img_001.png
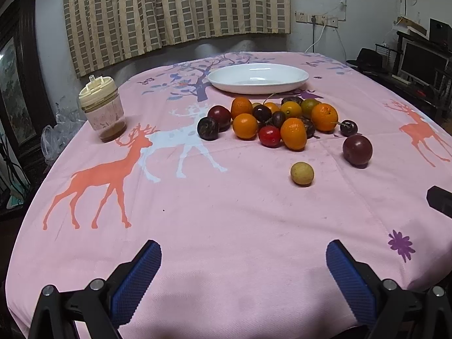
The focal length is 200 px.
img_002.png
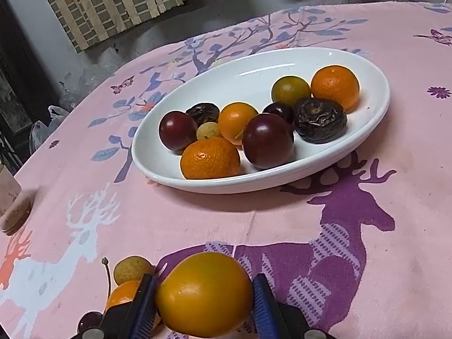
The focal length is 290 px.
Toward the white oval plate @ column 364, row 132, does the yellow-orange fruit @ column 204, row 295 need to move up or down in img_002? Up
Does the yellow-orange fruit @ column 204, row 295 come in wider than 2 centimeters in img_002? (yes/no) Yes
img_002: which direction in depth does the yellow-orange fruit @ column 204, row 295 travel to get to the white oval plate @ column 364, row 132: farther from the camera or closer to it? Farther
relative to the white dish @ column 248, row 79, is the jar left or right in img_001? Left
